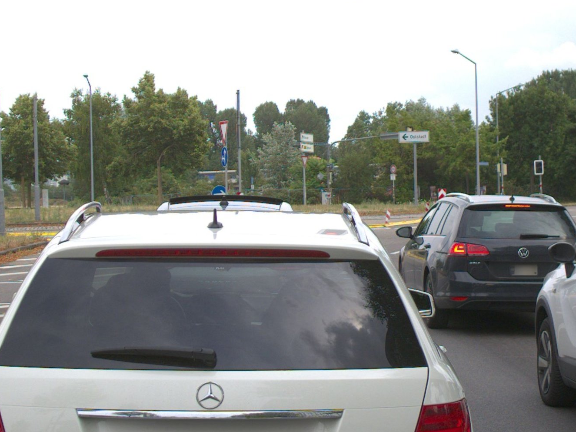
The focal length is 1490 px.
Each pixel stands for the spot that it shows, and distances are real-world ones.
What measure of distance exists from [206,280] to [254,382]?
1.20 feet

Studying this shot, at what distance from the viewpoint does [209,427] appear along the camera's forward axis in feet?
14.1

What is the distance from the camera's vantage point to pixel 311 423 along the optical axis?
4292 millimetres

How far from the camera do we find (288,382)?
14.0 ft

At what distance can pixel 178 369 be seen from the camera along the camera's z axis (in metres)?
4.32

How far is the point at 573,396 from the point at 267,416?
20.8ft

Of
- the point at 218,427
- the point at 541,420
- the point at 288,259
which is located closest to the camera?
the point at 218,427

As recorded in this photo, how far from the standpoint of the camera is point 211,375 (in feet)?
14.3

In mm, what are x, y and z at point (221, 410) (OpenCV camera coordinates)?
(-193, 553, 4272)

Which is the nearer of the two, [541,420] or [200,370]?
[200,370]

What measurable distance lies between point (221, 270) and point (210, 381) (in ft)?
1.37

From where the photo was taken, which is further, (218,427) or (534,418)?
(534,418)

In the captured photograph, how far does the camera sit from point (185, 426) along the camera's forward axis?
14.0ft

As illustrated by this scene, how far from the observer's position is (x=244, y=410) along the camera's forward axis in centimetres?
428

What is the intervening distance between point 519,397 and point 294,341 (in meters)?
6.29

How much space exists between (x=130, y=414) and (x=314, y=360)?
56 cm

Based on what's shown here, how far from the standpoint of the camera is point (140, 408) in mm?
4267

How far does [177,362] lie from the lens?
4366mm

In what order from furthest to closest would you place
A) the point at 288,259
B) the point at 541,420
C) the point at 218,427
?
1. the point at 541,420
2. the point at 288,259
3. the point at 218,427

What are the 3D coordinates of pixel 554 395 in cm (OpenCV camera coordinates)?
(189, 127, 1062)

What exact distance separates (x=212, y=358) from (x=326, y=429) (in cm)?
39

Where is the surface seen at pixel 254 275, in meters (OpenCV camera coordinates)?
(-0.10, 0.18, 4.56)

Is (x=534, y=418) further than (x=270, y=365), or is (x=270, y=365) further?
(x=534, y=418)
